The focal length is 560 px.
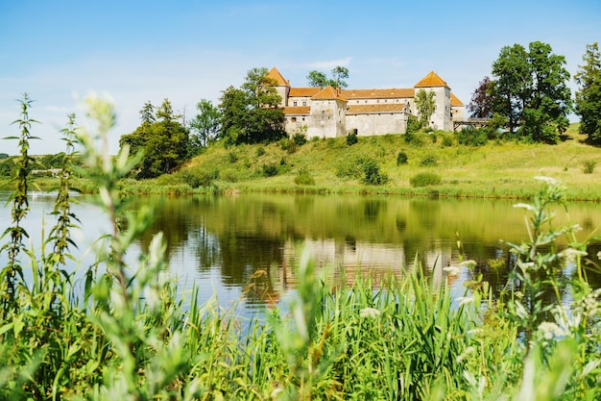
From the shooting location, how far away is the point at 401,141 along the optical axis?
74.9 metres

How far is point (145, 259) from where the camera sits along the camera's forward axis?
3.31 ft

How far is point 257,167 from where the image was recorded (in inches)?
2933

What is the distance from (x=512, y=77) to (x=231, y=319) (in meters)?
69.3

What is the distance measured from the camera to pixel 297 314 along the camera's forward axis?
874 mm

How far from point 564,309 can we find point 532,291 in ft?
4.42

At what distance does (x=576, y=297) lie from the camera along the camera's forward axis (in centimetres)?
297

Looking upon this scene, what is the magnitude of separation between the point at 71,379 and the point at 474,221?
95.6ft

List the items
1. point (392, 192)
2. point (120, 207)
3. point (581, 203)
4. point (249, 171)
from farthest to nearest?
point (249, 171) → point (392, 192) → point (581, 203) → point (120, 207)

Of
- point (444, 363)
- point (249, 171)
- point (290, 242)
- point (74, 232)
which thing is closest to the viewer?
point (74, 232)

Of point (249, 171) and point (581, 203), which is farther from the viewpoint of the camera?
point (249, 171)

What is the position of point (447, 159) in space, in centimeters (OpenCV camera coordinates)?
(1739, -487, 6581)

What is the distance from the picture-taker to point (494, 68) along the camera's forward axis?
68.6 meters

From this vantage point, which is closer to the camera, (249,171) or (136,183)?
(136,183)

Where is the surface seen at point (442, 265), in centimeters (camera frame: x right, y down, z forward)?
(473, 218, 1862)

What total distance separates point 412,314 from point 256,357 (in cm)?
180

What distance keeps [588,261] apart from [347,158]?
6903 cm

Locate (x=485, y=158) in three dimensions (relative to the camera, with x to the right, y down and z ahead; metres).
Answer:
(20.97, -4.79, 63.28)

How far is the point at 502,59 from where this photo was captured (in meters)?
68.3

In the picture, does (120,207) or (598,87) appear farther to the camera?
(598,87)

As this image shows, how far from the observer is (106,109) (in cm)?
88

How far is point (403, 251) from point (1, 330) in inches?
754

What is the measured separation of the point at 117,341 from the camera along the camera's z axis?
33.1 inches
